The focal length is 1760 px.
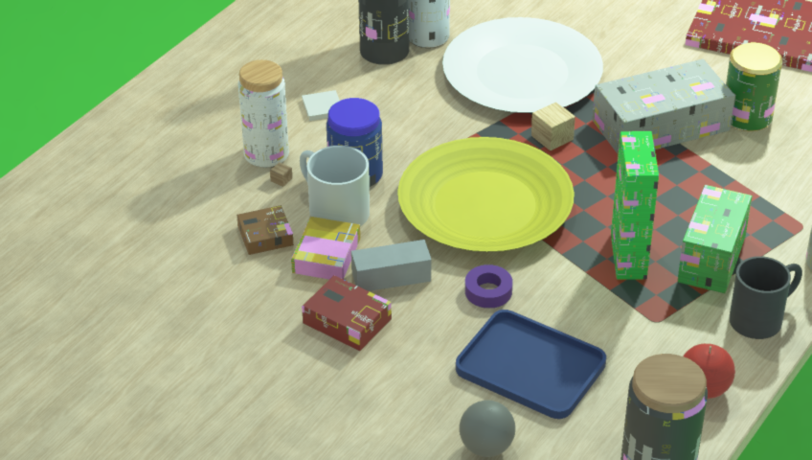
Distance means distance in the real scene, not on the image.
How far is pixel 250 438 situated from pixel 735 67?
0.893 metres

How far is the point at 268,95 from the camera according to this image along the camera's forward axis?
241.0 cm

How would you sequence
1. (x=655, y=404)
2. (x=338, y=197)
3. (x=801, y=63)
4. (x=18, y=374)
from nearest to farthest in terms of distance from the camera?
1. (x=655, y=404)
2. (x=18, y=374)
3. (x=338, y=197)
4. (x=801, y=63)

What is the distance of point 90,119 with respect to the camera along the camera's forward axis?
8.476ft

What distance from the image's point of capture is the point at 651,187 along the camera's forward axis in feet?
7.262

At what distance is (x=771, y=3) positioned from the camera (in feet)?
9.064

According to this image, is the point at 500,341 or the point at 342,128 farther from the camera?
the point at 342,128

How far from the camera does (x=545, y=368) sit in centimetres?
219.7

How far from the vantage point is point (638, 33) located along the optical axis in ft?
8.984

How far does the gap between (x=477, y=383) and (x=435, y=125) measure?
0.521 meters

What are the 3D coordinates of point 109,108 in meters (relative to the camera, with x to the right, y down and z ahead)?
(-0.437, -0.179, 2.602)

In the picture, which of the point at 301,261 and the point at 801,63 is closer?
the point at 301,261

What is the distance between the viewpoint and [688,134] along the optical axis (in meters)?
2.526

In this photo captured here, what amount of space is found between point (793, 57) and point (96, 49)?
1818mm

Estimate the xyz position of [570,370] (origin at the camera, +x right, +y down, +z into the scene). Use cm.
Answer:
(20.4, 17.4, 219.4)

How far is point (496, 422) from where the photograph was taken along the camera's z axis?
6.731 feet

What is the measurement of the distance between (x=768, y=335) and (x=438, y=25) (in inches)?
29.62
